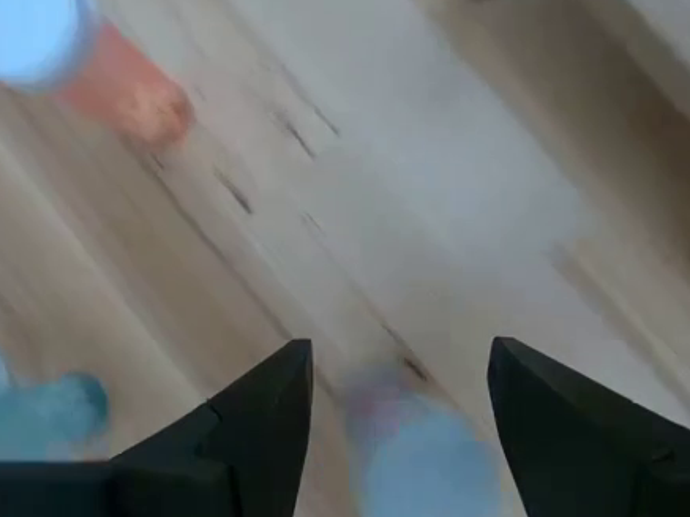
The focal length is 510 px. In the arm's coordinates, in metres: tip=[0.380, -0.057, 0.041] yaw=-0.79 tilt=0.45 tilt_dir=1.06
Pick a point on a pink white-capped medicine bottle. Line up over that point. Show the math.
Pink white-capped medicine bottle: pixel (393, 410)
Where the gripper would land: (410, 344)
Gap right in the picture ≈ -0.005 m
Gap up in the picture ≈ -0.021 m
Picture right, in the arm's axes = (cos(yaw), sin(yaw)) = (cos(-0.79), sin(-0.79)) = (0.704, -0.710)
Picture up, in the arm's axes = (-sin(yaw), cos(yaw)) = (0.710, 0.704)
Move = gap right × picture right + gap up × picture up = -0.005 × (0.704, -0.710) + (-0.021) × (0.710, 0.704) = (-0.018, -0.011) m
Target = tip + move = (0.380, -0.057) + (-0.018, -0.011) = (0.362, -0.068) m
Distance to move = √((-0.018)² + (-0.011)²) = 0.021 m
Lined up already (within 0.02 m)? 0.021 ≥ 0.02, so no
